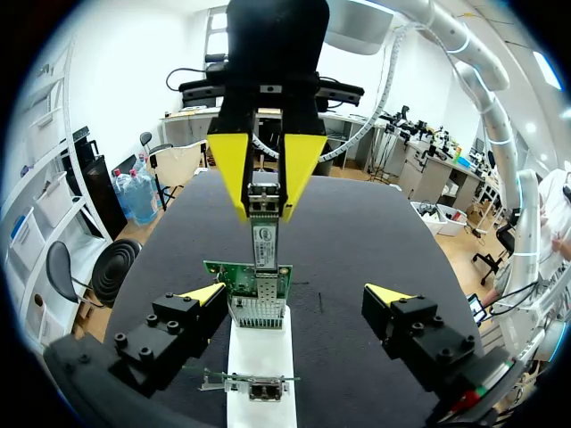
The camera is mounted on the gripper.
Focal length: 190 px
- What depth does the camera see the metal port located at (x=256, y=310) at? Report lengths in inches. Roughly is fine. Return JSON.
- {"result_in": 7}
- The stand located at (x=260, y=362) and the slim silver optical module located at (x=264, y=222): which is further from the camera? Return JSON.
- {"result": "stand"}
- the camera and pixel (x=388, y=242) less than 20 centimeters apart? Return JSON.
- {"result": false}
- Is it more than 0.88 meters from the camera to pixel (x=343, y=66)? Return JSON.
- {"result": true}
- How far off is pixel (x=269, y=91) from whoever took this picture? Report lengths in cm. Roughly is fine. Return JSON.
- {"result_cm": 12}
